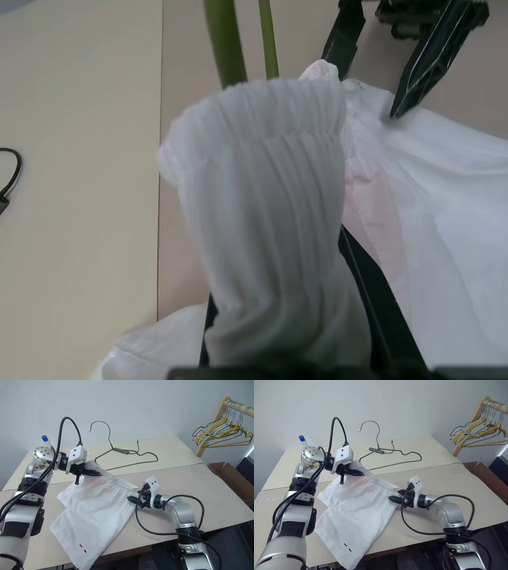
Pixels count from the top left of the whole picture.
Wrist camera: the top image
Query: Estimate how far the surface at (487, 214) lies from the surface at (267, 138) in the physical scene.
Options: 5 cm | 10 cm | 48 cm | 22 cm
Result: 22 cm
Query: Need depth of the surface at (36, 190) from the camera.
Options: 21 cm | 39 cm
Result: 39 cm
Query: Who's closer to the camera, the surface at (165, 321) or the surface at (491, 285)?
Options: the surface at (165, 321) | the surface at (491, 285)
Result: the surface at (491, 285)
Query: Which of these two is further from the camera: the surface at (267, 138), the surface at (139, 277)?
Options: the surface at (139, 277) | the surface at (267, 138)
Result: the surface at (139, 277)
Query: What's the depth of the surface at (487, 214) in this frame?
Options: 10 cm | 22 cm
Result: 22 cm
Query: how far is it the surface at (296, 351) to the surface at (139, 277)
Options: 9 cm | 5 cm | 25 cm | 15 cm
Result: 25 cm
